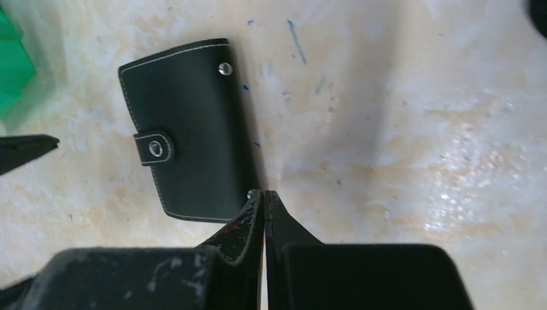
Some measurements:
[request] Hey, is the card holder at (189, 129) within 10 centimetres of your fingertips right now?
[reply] yes
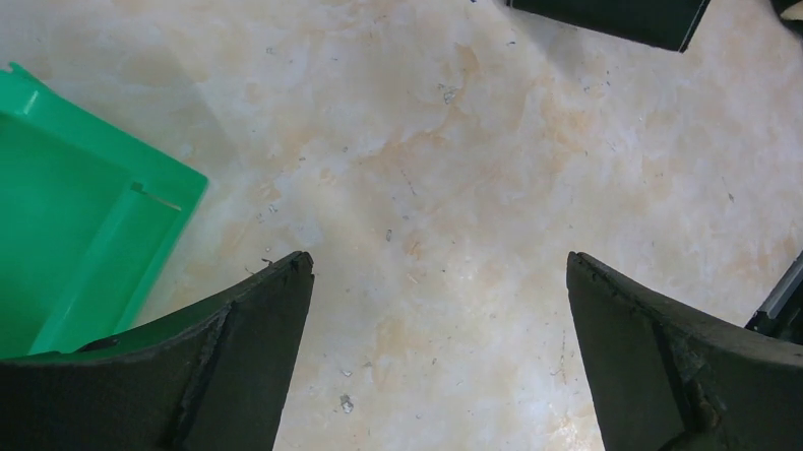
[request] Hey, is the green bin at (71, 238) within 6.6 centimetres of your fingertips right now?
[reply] no
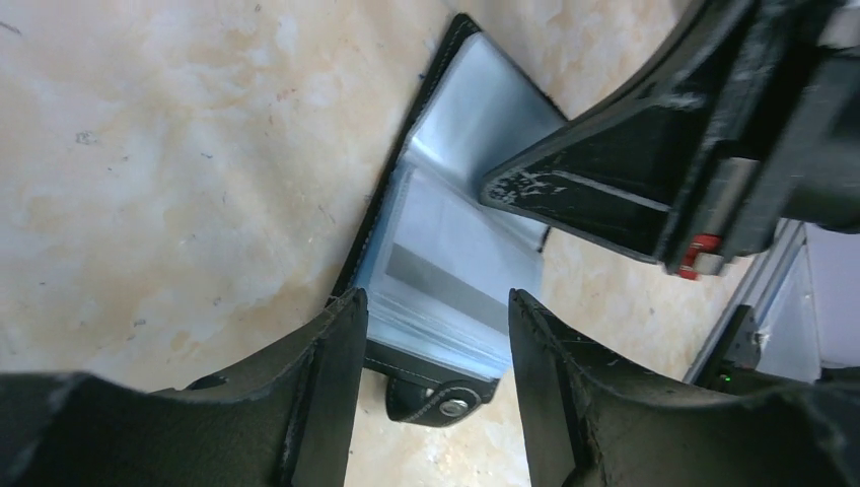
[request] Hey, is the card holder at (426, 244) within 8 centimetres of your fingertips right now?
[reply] yes
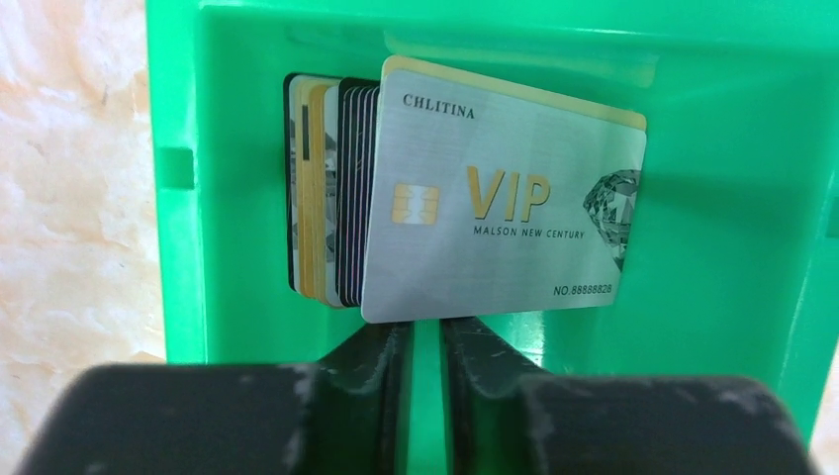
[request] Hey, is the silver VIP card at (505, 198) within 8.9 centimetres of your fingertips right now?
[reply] yes
